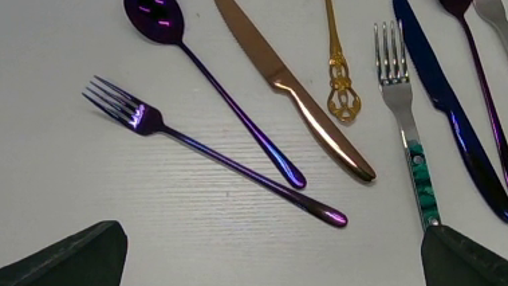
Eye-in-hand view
Relative to the teal-handled fork at (394, 82), is a leftward gripper move in the camera view a move away from or toward it? Answer: Away from.
If someone accidentally deleted half the image and the purple fork at (138, 116) survived, which half went, left or right? Answer: Right.
Seen from the wrist camera, should the robot steer its gripper right or left to retreat from the teal-handled fork at (394, 82)? Answer: Left.
